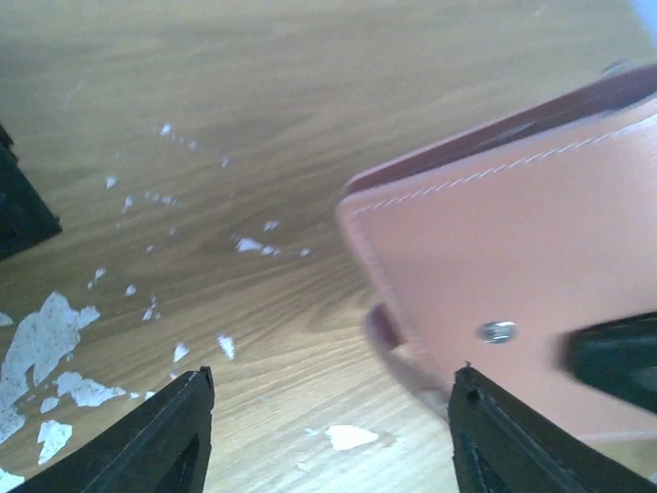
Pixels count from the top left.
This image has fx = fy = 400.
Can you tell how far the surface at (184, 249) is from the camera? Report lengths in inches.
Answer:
9.0 inches
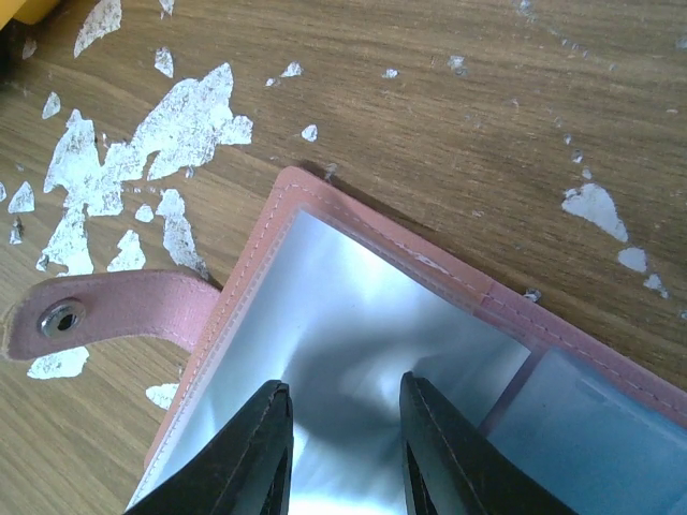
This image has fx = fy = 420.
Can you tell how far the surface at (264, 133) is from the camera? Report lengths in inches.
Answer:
4.5 inches
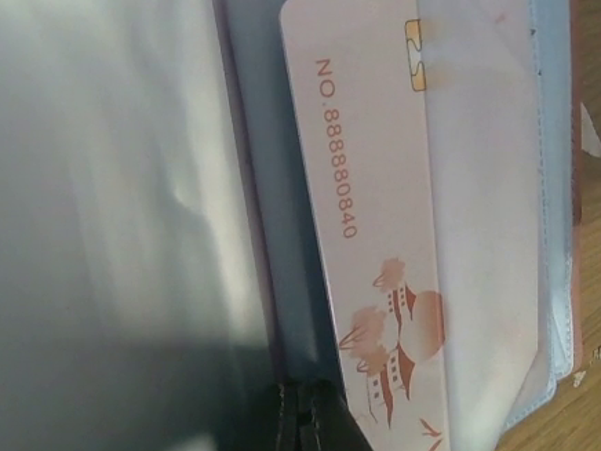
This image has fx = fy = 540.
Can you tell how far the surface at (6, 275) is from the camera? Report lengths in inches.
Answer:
2.7 inches
